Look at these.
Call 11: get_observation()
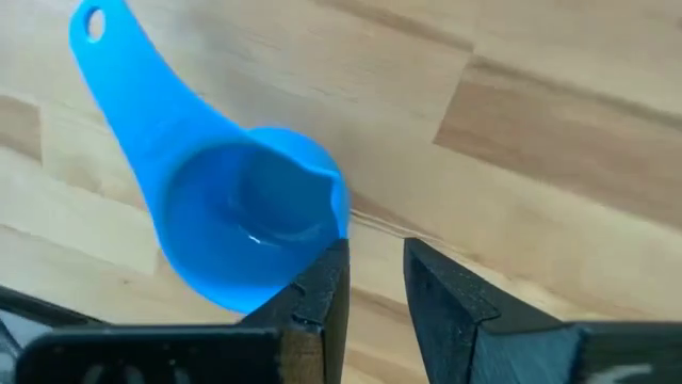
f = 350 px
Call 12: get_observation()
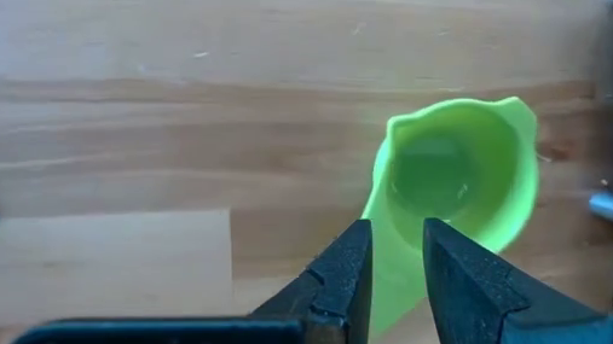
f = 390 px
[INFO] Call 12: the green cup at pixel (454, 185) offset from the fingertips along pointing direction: 7.6 cm
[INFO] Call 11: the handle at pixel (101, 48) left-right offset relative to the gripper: 9.8 cm left
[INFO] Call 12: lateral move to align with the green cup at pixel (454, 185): 3.1 cm right
